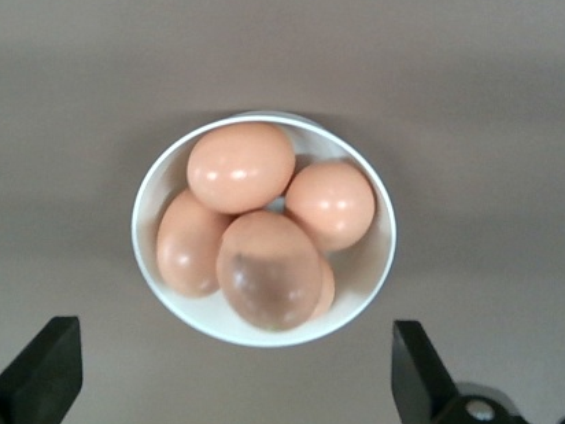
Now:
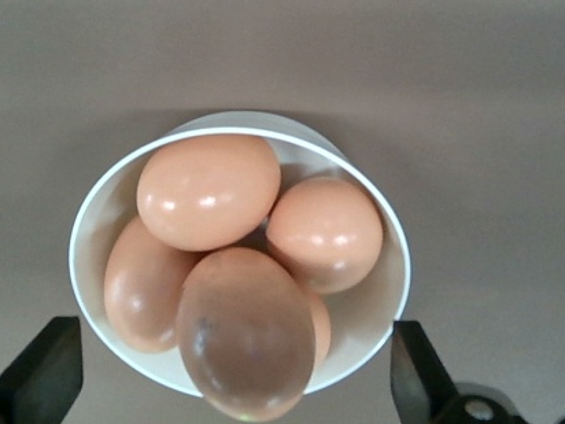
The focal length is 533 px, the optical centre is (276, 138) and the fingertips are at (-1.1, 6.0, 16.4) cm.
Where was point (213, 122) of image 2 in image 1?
[244, 114]
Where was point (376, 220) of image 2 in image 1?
[370, 193]
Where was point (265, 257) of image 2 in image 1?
[283, 218]
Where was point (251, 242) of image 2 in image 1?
[273, 208]
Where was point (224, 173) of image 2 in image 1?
[252, 153]
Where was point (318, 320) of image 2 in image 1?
[324, 274]
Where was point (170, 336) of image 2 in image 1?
[208, 284]
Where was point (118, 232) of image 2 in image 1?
[167, 206]
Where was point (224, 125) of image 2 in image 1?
[252, 115]
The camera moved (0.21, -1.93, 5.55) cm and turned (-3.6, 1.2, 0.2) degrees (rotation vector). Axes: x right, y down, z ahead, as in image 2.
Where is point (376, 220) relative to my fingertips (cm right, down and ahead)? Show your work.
Same point in image 1: (370, 193)
Lens distortion: small
With the camera's turn undone = (370, 193) rotated by (3.6, -1.2, -0.2) degrees = (358, 159)
Disparity in y = 159 - 220 = -61 px
Pixels from centre = 159 - 138 = 21 px
Depth = (focal length × move down - pixels from centre × move ahead) / disparity = (533 × (-1.93) - 21 × 5.55) / (-61) = (-1028.69 - 116.55) / (-61) = -1145.24 / (-61) = 18.8 cm
Right of the camera = (x - centre x) × depth / focal length = (376 - 276) × 18.8 / 533 = 3.5 cm
Down from the camera = (y - centre y) × depth / focal length = (220 - 138) × 18.8 / 533 = 2.9 cm
From the fingertips = (right, down, depth) - fingertips = (3.5, 2.9, 18.8) - (-1.1, 6.0, 16.4) = (4.6, -3.1, 2.4) cm
Between the fingers? no
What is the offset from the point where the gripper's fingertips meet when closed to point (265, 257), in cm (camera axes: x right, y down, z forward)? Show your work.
Same point in image 1: (283, 218)
Lens distortion: small
With the camera's turn undone = (283, 218) rotated by (3.6, -1.2, -0.2) degrees = (272, 184)
Disparity in y = 184 - 257 = -73 px
Pixels from centre = 184 - 138 = 46 px
Depth = (focal length × move down - pixels from centre × move ahead) / disparity = (533 × (-1.93) - 46 × 5.55) / (-73) = (-1028.69 - 255.3) / (-73) = -1283.99 / (-73) = 17.6 cm
Right of the camera = (x - centre x) × depth / focal length = (265 - 276) × 17.6 / 533 = -0.4 cm
Down from the camera = (y - centre y) × depth / focal length = (257 - 138) × 17.6 / 533 = 3.9 cm
From the fingertips = (right, down, depth) - fingertips = (-0.4, 3.9, 17.6) - (-1.1, 6.0, 16.4) = (0.7, -2.1, 1.2) cm
Between the fingers? no
